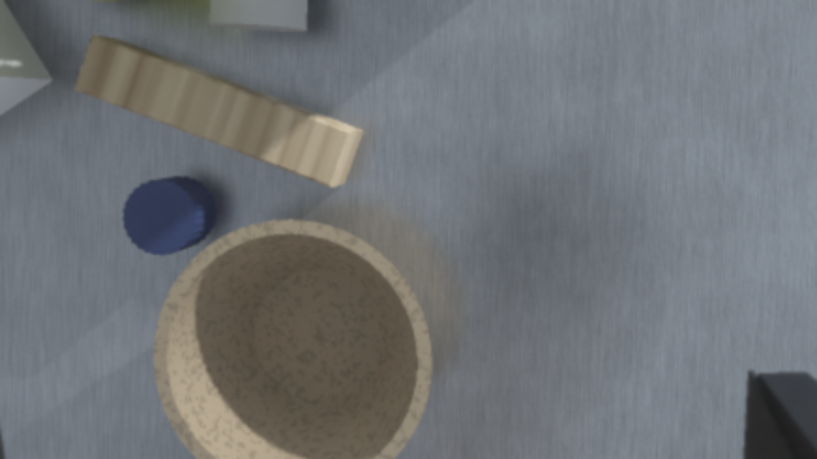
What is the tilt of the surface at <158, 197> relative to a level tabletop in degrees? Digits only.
0
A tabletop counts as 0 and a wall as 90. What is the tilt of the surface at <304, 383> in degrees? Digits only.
0
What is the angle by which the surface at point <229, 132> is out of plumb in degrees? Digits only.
90
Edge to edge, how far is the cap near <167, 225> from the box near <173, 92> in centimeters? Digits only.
1.6
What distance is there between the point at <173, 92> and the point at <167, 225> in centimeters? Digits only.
4.2
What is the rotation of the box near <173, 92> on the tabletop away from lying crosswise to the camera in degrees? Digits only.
20
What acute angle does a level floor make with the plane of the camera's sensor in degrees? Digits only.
9
